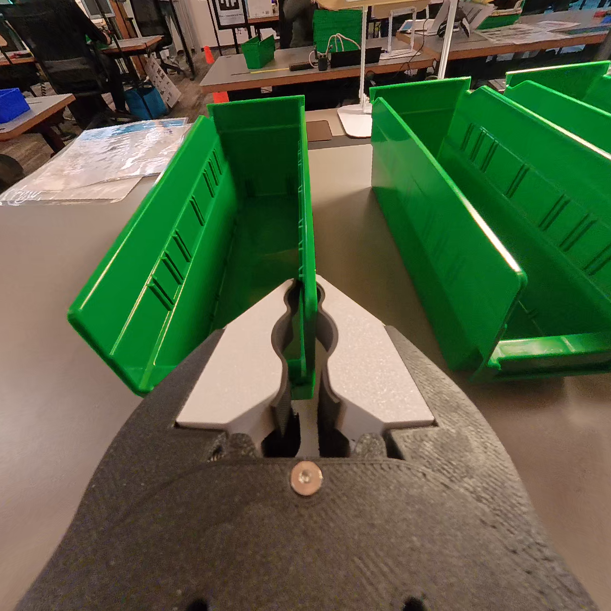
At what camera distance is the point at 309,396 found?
0.480ft

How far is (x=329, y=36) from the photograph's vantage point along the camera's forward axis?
136.8cm

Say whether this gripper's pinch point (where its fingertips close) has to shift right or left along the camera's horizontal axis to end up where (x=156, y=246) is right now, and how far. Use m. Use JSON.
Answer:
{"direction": "left", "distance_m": 0.093}

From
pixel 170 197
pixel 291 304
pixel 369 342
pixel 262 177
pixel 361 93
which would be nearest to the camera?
pixel 369 342

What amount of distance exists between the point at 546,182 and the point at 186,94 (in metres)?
5.081

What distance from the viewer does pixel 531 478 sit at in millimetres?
145

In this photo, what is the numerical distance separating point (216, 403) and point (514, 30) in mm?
2403

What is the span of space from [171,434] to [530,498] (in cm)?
18.8

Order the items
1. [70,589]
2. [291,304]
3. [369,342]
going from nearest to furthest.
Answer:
[70,589] < [369,342] < [291,304]

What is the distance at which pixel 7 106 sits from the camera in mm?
1531

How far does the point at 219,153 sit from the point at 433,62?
1.636 m

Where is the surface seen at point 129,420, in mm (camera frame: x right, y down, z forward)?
(-44, 29, 65)

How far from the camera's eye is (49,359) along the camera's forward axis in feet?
0.706

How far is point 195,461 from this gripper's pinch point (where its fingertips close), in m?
0.111

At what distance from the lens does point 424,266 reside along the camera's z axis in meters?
0.201

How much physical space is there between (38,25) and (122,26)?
2672 mm

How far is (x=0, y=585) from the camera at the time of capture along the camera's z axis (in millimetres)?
133

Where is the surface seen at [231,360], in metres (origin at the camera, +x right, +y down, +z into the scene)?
(-0.024, 0.017, 0.082)

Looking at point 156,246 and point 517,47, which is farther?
point 517,47

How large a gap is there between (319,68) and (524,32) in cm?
114.7

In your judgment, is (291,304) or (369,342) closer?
(369,342)

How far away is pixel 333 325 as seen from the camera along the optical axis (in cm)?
9.7

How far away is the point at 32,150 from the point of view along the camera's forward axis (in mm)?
2759

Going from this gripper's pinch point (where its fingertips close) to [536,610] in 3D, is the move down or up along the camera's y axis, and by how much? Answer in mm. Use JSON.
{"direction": "down", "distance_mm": 59}

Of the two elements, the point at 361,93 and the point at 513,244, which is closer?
the point at 513,244

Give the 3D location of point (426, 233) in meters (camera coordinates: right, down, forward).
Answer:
(0.088, -0.052, 0.186)

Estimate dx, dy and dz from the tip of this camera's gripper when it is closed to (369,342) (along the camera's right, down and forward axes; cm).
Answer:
(2.2, 2.9, -6.4)
